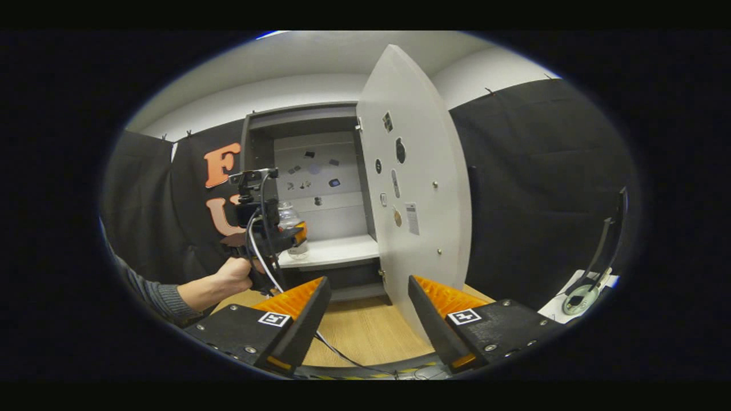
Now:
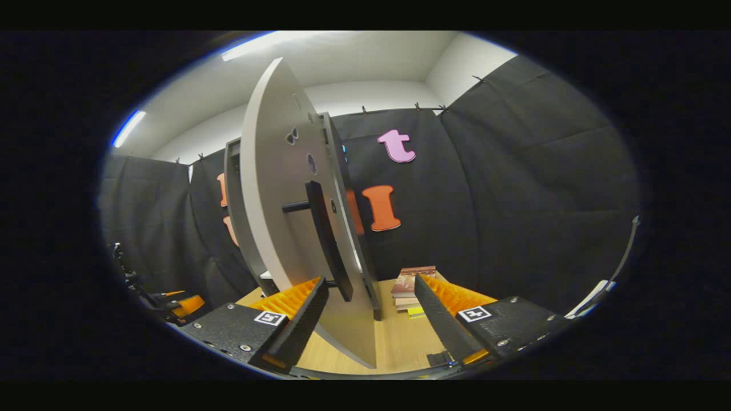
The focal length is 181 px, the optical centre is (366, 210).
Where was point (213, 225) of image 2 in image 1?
[193, 209]
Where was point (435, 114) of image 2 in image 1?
hidden
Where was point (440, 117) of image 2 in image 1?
hidden
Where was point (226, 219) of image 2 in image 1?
[211, 202]
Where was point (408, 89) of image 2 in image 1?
hidden
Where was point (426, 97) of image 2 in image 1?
hidden
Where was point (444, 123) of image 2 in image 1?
hidden
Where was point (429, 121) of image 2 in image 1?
hidden
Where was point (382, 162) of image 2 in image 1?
hidden
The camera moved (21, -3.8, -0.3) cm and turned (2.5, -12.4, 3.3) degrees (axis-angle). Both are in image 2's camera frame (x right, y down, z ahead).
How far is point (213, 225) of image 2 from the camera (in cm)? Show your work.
Match in image 1: (193, 209)
Lens distortion: too large to triangulate
Estimated depth ≈ 94.6 cm
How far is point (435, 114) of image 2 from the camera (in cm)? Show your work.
Match in image 1: hidden, so can't triangulate
Estimated depth ≈ 104.3 cm
